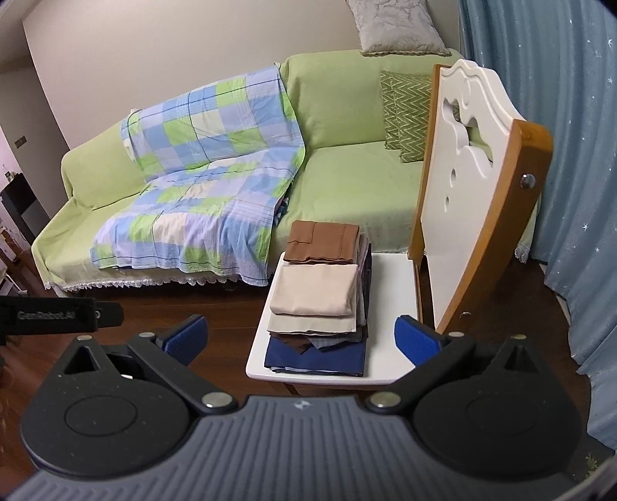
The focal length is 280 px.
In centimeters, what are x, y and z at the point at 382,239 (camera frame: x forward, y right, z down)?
(103.9, 30.4, -3.1)

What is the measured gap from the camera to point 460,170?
0.361 meters

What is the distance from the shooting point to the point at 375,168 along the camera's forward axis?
1.154 m

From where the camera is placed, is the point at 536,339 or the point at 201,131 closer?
the point at 536,339

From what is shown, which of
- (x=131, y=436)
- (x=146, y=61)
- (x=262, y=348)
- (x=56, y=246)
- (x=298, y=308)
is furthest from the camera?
(x=56, y=246)

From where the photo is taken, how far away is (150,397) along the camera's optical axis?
52 millimetres

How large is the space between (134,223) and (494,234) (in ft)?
4.366

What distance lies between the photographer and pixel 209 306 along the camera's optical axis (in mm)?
1365

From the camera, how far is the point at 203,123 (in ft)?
4.380

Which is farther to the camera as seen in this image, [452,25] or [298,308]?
[452,25]

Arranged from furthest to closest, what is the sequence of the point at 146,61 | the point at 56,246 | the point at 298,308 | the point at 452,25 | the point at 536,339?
the point at 56,246, the point at 146,61, the point at 452,25, the point at 536,339, the point at 298,308

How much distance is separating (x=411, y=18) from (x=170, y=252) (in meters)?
1.594

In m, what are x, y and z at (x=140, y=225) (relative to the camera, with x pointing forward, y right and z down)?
(1.128, -0.719, -0.102)

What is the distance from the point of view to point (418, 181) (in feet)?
3.368

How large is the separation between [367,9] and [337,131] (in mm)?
706

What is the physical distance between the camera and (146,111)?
52.93 inches

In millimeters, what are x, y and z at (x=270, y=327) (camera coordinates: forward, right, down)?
(586, -66, 169)

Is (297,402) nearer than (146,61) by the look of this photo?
Yes

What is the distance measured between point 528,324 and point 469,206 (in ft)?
3.224

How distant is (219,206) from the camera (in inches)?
42.63

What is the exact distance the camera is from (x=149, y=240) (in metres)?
1.115

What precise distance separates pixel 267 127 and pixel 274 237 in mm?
616

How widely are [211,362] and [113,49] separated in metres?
1.997
